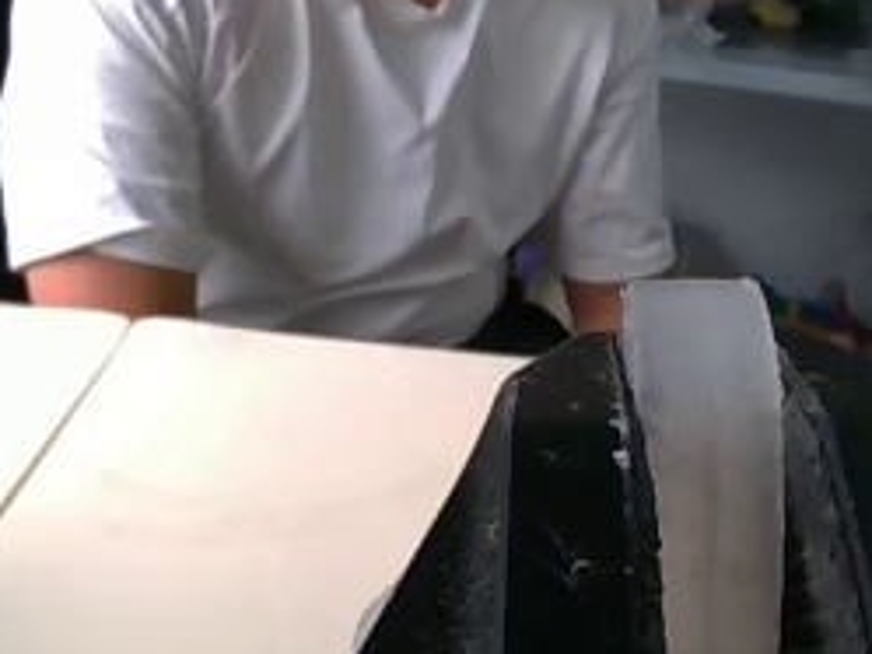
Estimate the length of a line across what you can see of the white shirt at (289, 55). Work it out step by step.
Physical size: about 44.9 cm
Endpoints: (11, 27), (656, 92)
Size in pixels = sqrt((656 - 11)^2 + (92 - 27)^2) = 648 px
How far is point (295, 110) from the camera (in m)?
0.888
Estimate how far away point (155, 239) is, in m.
0.840
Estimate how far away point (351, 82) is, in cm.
90.3
